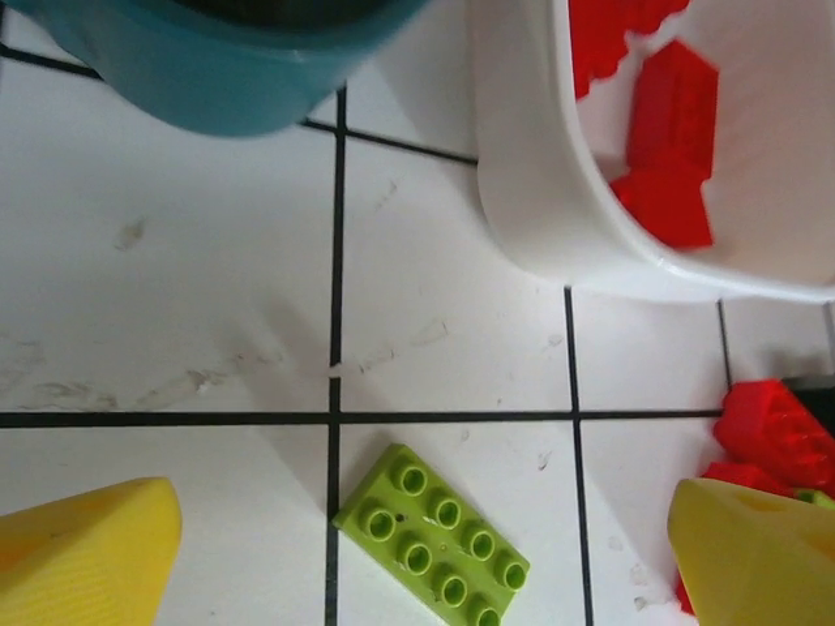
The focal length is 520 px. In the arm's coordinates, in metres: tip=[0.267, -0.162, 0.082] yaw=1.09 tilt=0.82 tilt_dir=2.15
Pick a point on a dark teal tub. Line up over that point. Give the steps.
Dark teal tub: at (206, 74)
Going straight down, the gripper lands at: (309, 476)
Error right in the picture ≈ -0.043 m
Error up in the picture ≈ 0.091 m
Picture right, in the arm's axes = (cos(yaw), sin(yaw)) = (cos(1.09), sin(1.09)) = (0.462, 0.887)
Picture up, in the arm's axes = (-sin(yaw), cos(yaw)) = (-0.887, 0.462)
Move = error right × picture right + error up × picture up = -0.043 × (0.462, 0.887) + 0.091 × (-0.887, 0.462) = (-0.101, 0.004) m
New position = tip + move = (0.267, -0.162) + (-0.101, 0.004) = (0.166, -0.158) m
Length of the move = √((-0.101)² + 0.004²) = 0.101 m
Lined up already (within 0.02 m)? 0.101 ≥ 0.02, so no
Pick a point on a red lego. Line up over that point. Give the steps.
Red lego: at (676, 88)
Going straight down, the gripper lands at: (309, 476)
Error right in the picture ≈ 0.152 m
Error up in the picture ≈ 0.167 m
Picture right, in the arm's axes = (cos(yaw), sin(yaw)) = (cos(1.09), sin(1.09)) = (0.462, 0.887)
Picture up, in the arm's axes = (-sin(yaw), cos(yaw)) = (-0.887, 0.462)
Move = error right × picture right + error up × picture up = 0.152 × (0.462, 0.887) + 0.167 × (-0.887, 0.462) = (-0.078, 0.212) m
New position = tip + move = (0.267, -0.162) + (-0.078, 0.212) = (0.189, 0.050) m
Length of the move = √((-0.078)² + 0.212²) = 0.226 m
Lined up already (within 0.02 m)? 0.226 ≥ 0.02, so no
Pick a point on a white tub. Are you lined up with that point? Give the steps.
White tub: at (549, 149)
Going straight down, the gripper lands at: (309, 476)
Error right in the picture ≈ 0.049 m
Error up in the picture ≈ 0.093 m
Picture right, in the arm's axes = (cos(yaw), sin(yaw)) = (cos(1.09), sin(1.09)) = (0.462, 0.887)
Picture up, in the arm's axes = (-sin(yaw), cos(yaw)) = (-0.887, 0.462)
Move = error right × picture right + error up × picture up = 0.049 × (0.462, 0.887) + 0.093 × (-0.887, 0.462) = (-0.060, 0.086) m
New position = tip + move = (0.267, -0.162) + (-0.060, 0.086) = (0.207, -0.076) m
Length of the move = √((-0.060)² + 0.086²) = 0.105 m
Lined up (within 0.02 m)? 0.105 ≥ 0.02, so no
